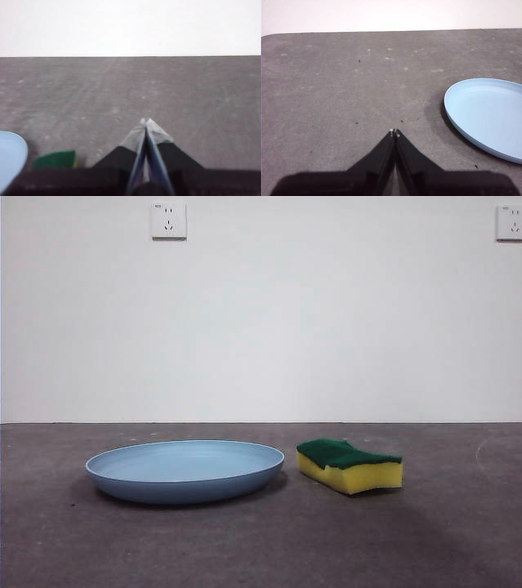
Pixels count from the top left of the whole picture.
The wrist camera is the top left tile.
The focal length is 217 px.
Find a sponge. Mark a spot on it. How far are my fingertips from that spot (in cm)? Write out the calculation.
Where the fingertips would meet: at (146, 126), depth: about 13.4 cm
Sponge: at (55, 159), depth: about 36.3 cm
Forward = object depth - fingertip depth = 36.3 - 13.4 = 22.9 cm
Right of the fingertips: about -15.1 cm
Down from the fingertips: about 9.9 cm
Distance = sqrt(forward^2 + right^2 + down^2) = sqrt(22.9^2 + (-15.1)^2 + 9.9^2) = 29.2 cm
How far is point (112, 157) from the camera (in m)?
0.087
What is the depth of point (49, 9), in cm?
76.6
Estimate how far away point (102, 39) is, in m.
0.796
